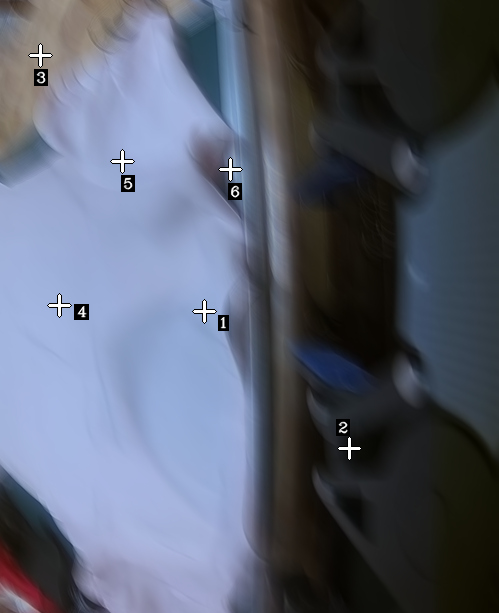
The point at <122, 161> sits 256 mm from the camera.
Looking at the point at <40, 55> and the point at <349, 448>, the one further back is the point at <40, 55>.
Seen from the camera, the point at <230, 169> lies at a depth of 208 mm.
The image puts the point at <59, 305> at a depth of 298 mm.
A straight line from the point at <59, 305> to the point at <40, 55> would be 491 mm long.
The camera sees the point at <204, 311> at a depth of 200 mm.
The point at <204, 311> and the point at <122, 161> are 148 mm apart.
